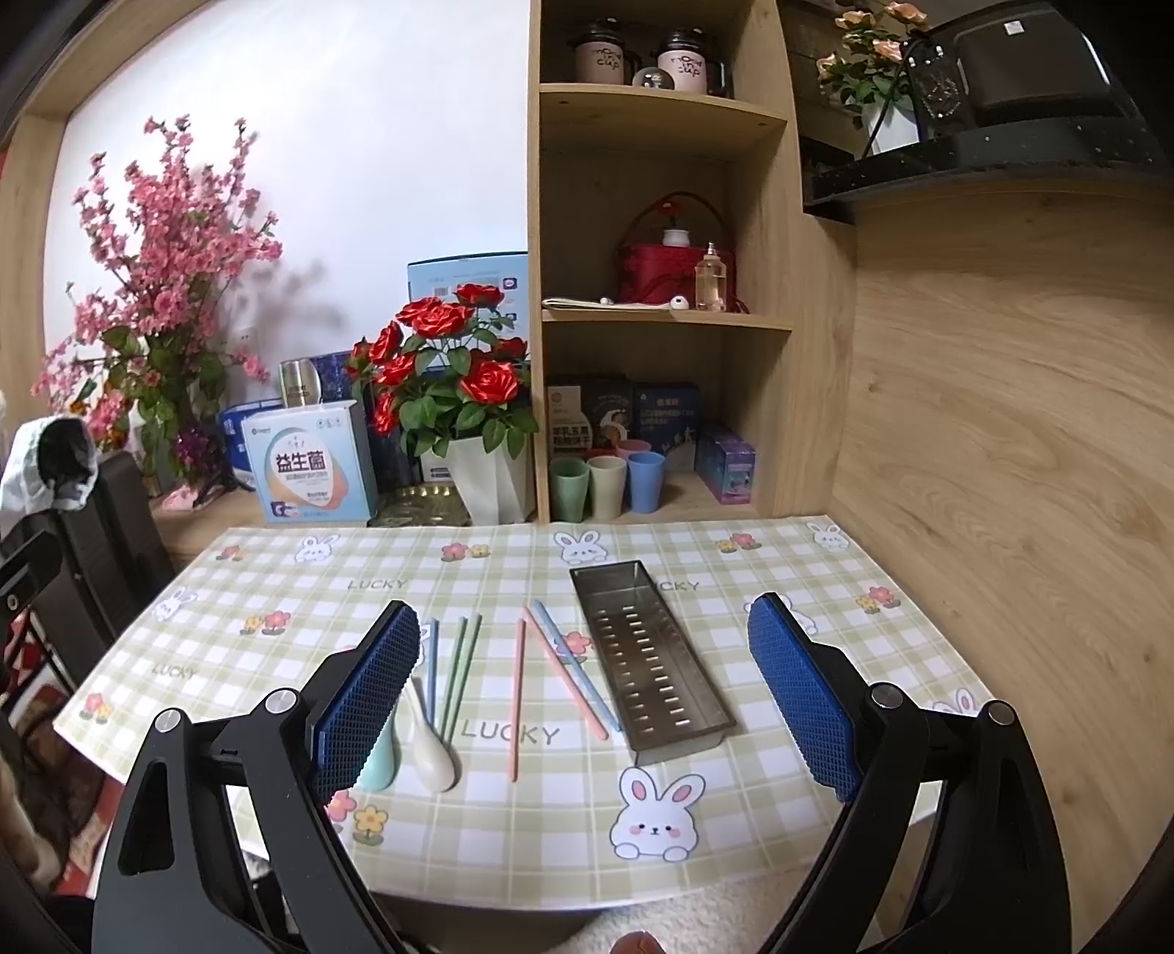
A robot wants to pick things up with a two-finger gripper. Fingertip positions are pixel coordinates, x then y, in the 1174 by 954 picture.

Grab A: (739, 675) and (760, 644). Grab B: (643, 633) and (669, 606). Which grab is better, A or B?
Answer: B

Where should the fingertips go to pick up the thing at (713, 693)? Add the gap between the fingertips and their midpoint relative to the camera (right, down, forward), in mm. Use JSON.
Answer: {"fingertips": [[651, 650], [704, 647]], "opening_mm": 62, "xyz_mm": [111, 181, 480]}

